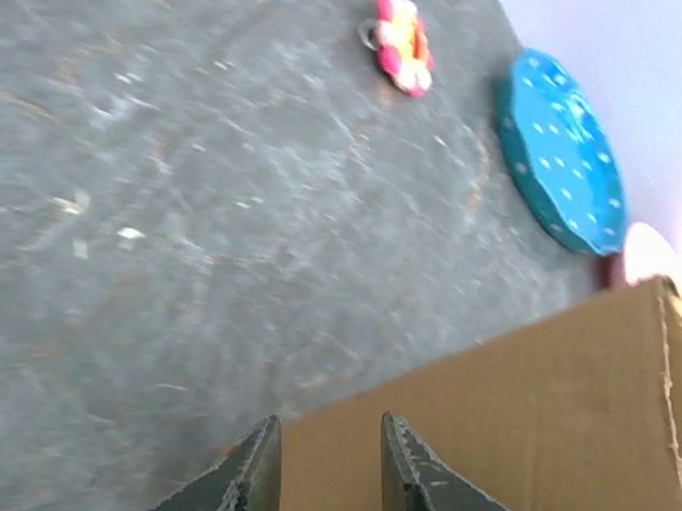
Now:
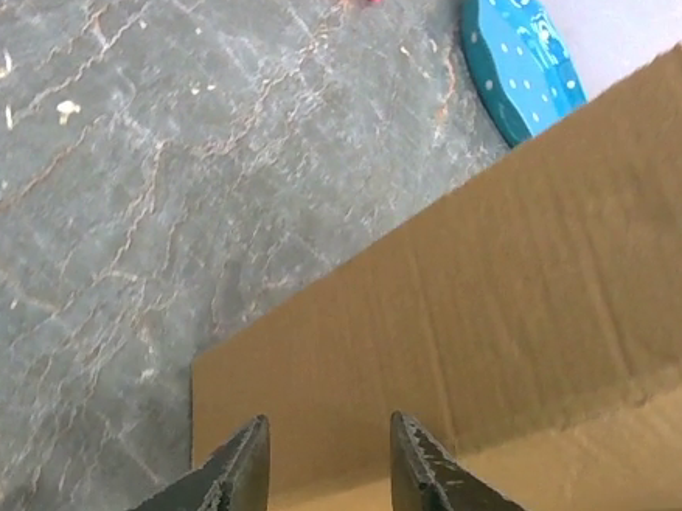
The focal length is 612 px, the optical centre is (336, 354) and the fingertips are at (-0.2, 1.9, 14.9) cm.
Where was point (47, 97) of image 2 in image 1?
[113, 225]
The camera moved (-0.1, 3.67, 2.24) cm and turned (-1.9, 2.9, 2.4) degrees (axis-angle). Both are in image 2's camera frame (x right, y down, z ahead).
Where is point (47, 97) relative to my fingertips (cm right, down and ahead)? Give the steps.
In image 1: (113, 225)
Lens distortion: small
Corrected for the turn = (113, 225) rotated by (1.9, -2.9, -2.4) degrees = (70, 211)
Shift in y = 211 - 97 = 114 px
Pixels from centre = 211 - 354 = -143 px
Depth = (focal length * move down - pixels from centre * move ahead) / shift = (612 * 3.67 - (-143) * 2.24) / 114 = (2246.04 - (-320.32)) / 114 = 2566.36 / 114 = 22.5 cm
Right of the camera ≈ -10.8 cm
Down from the camera ≈ -9.6 cm
From the fingertips = (right, down, depth) - fingertips = (-10.8, -9.6, 22.5) - (-0.2, 1.9, 14.9) = (-10.6, -11.5, 7.6) cm
Is that point where the fingertips would close? no
